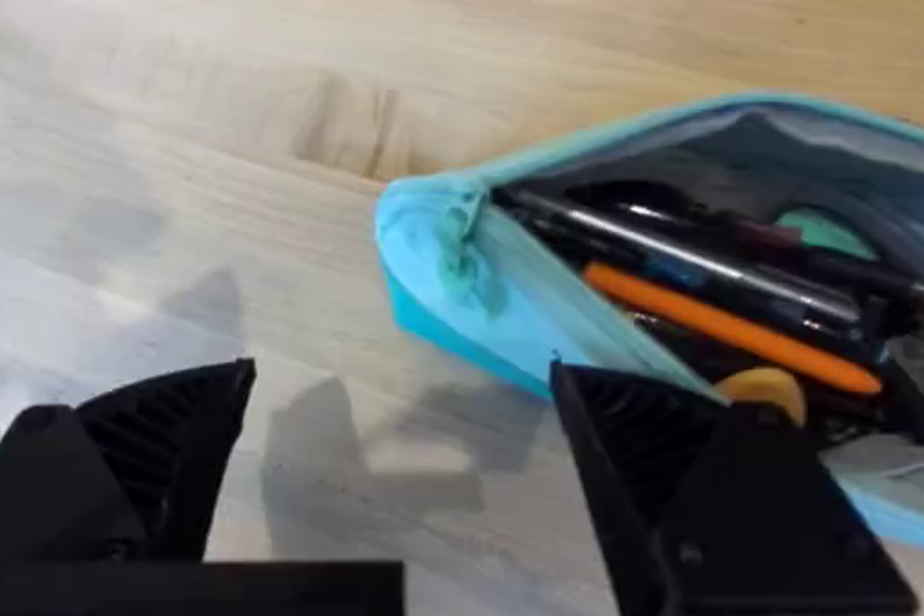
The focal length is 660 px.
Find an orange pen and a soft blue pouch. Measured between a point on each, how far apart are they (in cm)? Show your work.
Orange pen: pixel (732, 327), depth ≈ 24.0 cm
Soft blue pouch: pixel (533, 327), depth ≈ 23.9 cm
Gap across the image ≈ 7.2 cm
Depth gap = 24.0 − 23.9 = 0.1 cm
Straight-line distance = √(gap across the image² + depth gap²) = √(7.2² + 0.1²) = 7.2 cm
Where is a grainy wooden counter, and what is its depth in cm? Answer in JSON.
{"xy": [80, 202], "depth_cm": 33.7}
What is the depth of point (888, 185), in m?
0.211
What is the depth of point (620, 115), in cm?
30.1
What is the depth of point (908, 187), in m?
0.207
